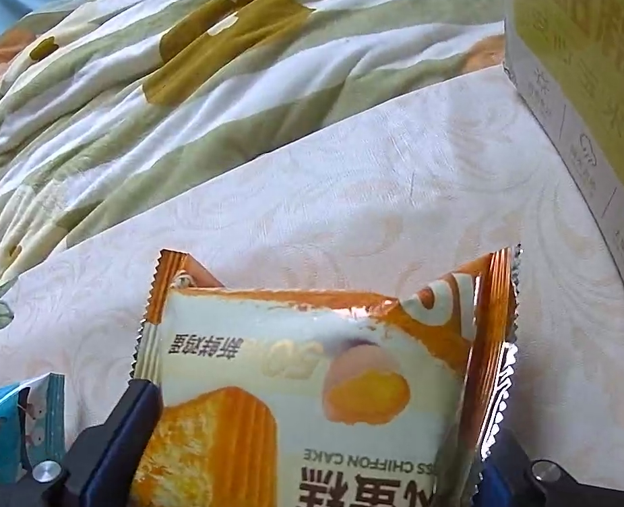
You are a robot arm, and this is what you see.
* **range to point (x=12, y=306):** 20.9cm
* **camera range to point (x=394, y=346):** 8.8cm
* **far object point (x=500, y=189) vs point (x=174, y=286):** Point (x=500, y=189)
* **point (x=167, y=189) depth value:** 43.6cm
